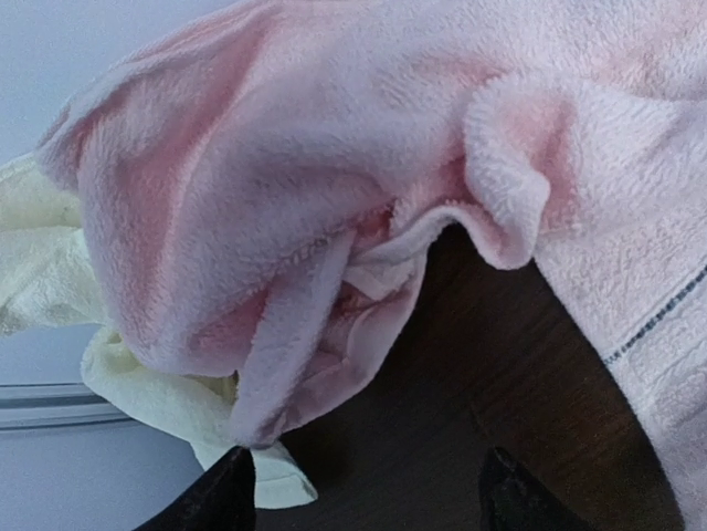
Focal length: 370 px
true distance the cream towel @ (44, 266) to point (72, 298) (millimetres): 20
true distance point (654, 454) to point (224, 252) (millimetres): 134
true distance point (173, 312) to point (285, 35) (millimetres): 106
true distance point (330, 196) to point (622, 337) (millimetres): 85
